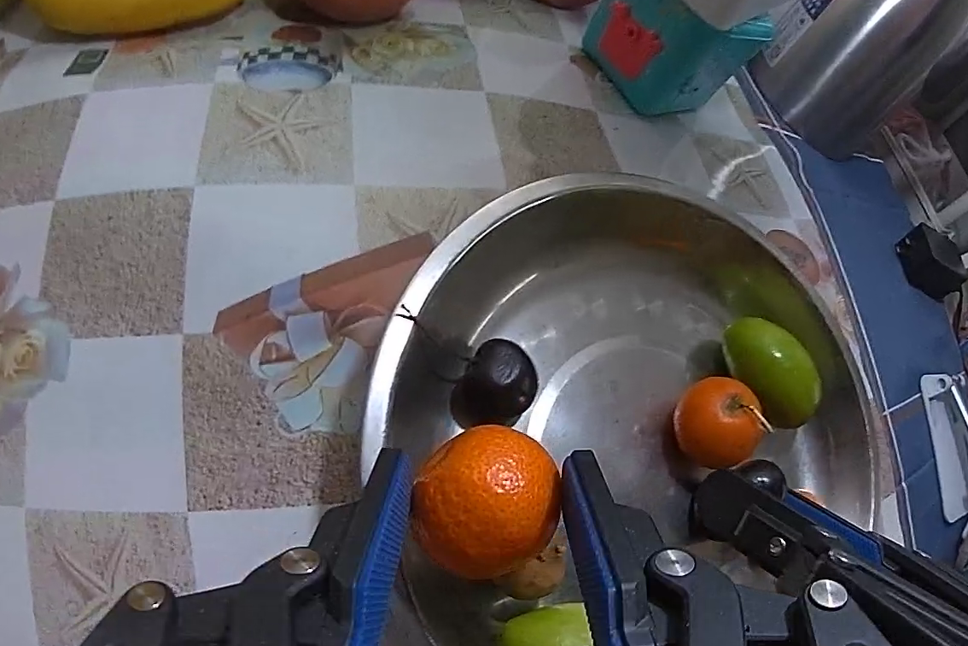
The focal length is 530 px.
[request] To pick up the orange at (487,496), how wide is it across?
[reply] The estimated width of the orange at (487,496) is 3.8 centimetres.
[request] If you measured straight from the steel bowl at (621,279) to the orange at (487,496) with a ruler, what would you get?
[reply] Straight-line distance, the steel bowl at (621,279) to the orange at (487,496): 14.1 centimetres.
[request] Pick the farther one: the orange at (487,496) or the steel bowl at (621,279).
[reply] Looking at the orange at (487,496) and the steel bowl at (621,279), the one further back is the steel bowl.
